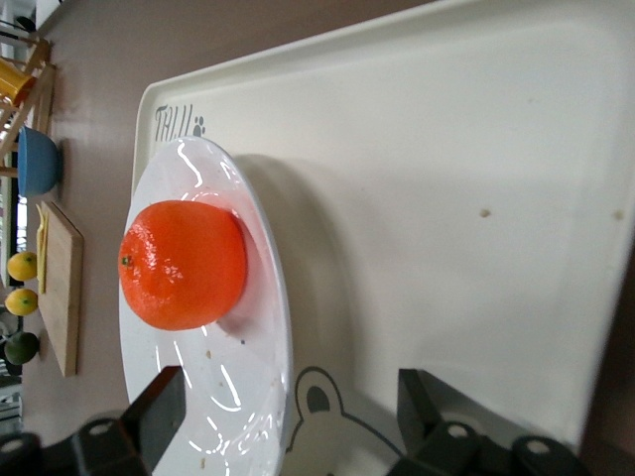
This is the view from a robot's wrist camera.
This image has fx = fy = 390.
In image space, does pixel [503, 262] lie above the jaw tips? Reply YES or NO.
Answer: YES
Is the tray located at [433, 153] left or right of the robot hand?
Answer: right
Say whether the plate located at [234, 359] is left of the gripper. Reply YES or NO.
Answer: YES
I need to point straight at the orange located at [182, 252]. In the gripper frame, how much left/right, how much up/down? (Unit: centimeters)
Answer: left: 5.5 centimeters, up: 5.1 centimeters
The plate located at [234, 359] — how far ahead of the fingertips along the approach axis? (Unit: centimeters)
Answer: 6.1 centimeters
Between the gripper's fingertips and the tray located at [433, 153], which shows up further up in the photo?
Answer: the tray located at [433, 153]
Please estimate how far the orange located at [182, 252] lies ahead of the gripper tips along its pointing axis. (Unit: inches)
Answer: 1.1 inches
